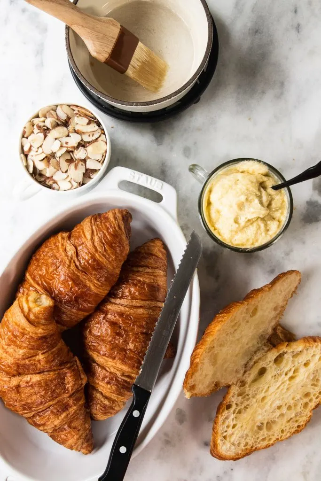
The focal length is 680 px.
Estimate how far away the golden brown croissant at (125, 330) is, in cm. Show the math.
Edges: (156, 239), (93, 419)
Real size ≈ 15.8 cm
Size in the image = √((156 - 93)² + (419 - 239)²) = 191 px
Distance = focal length × real size / size in the image = 680 × 15.8 / 191 = 56.3 cm
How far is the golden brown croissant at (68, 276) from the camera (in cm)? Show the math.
Edges: (132, 219), (54, 313)
Real size ≈ 9.9 cm
Size in the image = √((132 - 54)² + (313 - 219)²) = 122 px
Distance = focal length × real size / size in the image = 680 × 9.9 / 122 = 55.2 cm
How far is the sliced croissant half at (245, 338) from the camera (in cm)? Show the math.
Edges: (282, 273), (191, 397)
Real size ≈ 13.3 cm
Size in the image = √((282 - 191)² + (397 - 273)²) = 154 px
Distance = focal length × real size / size in the image = 680 × 13.3 / 154 = 58.7 cm
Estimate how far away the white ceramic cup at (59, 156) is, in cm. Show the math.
Edges: (65, 103), (65, 192)
Real size ≈ 7.8 cm
Size in the image = 192 - 103 = 89 px
Distance = focal length × real size / size in the image = 680 × 7.8 / 89 = 59.6 cm
